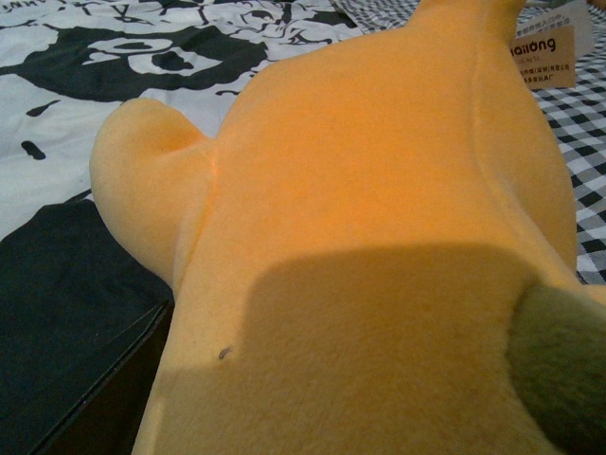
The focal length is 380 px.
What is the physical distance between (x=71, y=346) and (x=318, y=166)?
142 mm

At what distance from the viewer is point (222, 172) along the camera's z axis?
9.2 centimetres

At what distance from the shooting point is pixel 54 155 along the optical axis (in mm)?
292

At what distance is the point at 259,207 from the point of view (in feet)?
0.253

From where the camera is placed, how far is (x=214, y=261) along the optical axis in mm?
78

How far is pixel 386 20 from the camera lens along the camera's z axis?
68.5 centimetres

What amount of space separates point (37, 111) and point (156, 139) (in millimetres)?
323

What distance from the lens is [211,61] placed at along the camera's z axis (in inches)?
20.25

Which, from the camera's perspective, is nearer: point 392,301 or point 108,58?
point 392,301

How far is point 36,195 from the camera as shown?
24.8cm

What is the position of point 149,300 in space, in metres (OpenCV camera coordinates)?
(-0.073, 0.033, 0.177)

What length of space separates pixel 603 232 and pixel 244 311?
9.21 inches

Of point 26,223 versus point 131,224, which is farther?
point 26,223

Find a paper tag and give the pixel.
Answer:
[544, 53]

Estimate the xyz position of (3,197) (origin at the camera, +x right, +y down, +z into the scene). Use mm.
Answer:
(-197, -22, 246)

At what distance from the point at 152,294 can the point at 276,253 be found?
5.23 inches

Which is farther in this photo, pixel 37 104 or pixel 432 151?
pixel 37 104

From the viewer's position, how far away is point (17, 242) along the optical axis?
20.7 centimetres
